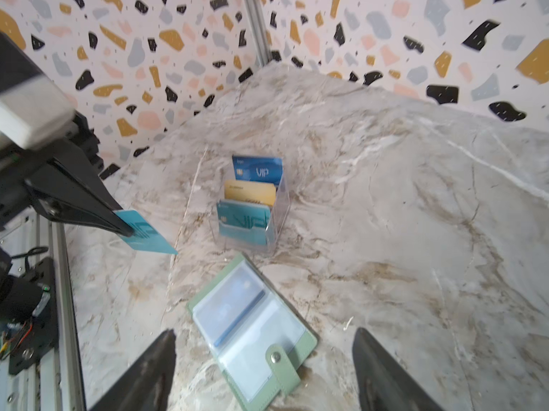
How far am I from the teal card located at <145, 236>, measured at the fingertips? 0.165 meters
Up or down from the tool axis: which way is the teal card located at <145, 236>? down
